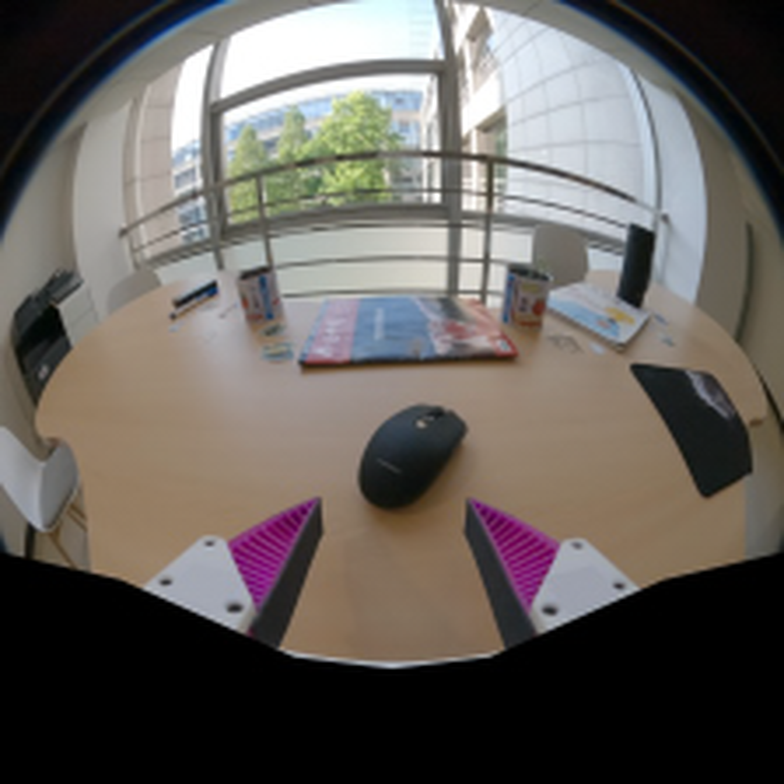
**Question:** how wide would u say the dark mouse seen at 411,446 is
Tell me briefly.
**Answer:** 0.056 m, roughly.

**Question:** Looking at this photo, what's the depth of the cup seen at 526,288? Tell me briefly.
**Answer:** About 0.393 m.

